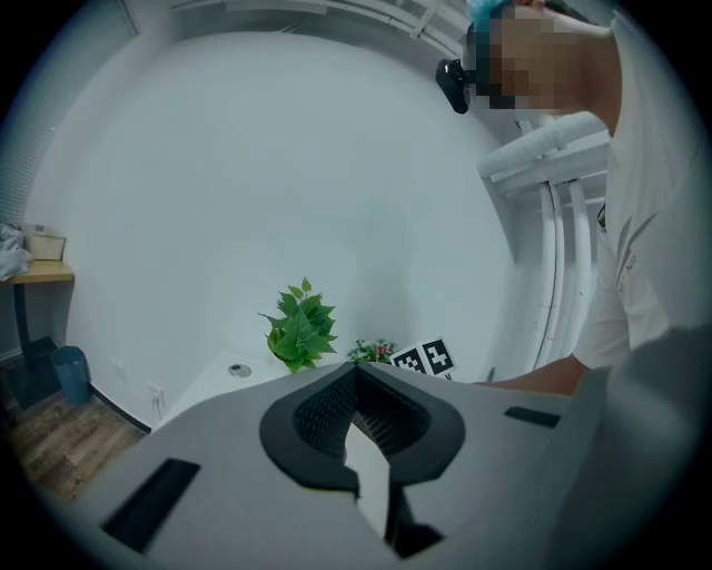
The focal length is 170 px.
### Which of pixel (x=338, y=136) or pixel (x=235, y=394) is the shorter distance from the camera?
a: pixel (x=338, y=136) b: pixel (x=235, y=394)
b

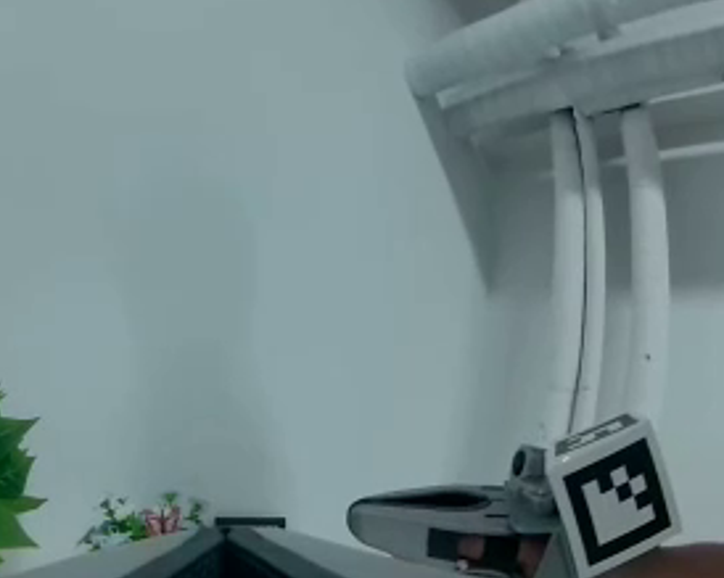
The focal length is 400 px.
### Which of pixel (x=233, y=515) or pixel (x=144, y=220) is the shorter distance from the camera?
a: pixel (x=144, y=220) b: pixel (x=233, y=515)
a

